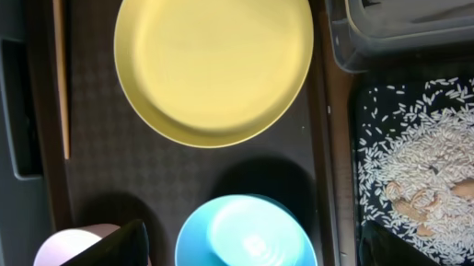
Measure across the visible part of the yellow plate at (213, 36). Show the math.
True size: about 18.2 cm
Opposite edges: (115, 60), (309, 60)
Size in the image = 309 - 115 = 194 px
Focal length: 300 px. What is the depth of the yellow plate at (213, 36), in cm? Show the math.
Depth = focal length * true size / size in the image = 300 * 18.2 / 194 = 28.1 cm
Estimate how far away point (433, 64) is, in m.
0.240
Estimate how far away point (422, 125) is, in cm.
24.6
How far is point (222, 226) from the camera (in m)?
0.290
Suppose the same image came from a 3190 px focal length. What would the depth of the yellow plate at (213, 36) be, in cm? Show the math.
Depth = focal length * true size / size in the image = 3190 * 18.2 / 194 = 299.3 cm
